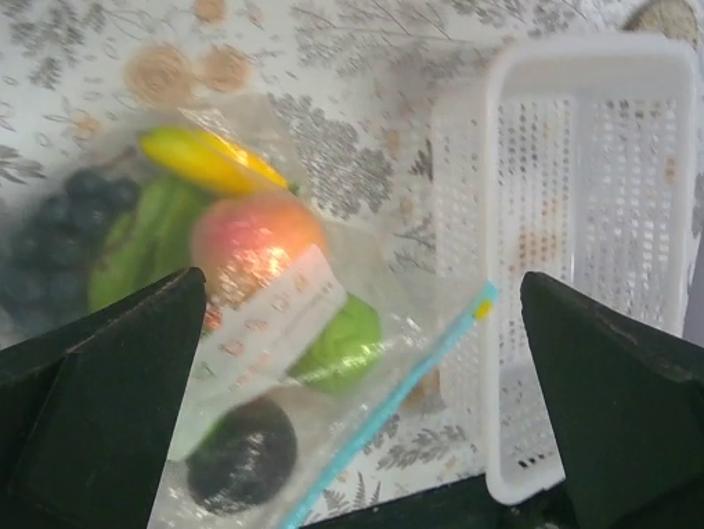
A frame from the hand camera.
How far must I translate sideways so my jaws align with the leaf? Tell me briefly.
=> Probably 121 millimeters left.
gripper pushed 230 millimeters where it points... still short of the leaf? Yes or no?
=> No.
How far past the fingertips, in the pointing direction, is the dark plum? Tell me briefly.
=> Roughly 5 millimeters ahead of the tips.
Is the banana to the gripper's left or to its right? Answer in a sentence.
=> I'm going with left.
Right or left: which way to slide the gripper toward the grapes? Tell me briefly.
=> Confirmed: left.
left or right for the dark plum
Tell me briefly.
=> Going by the photo, left.
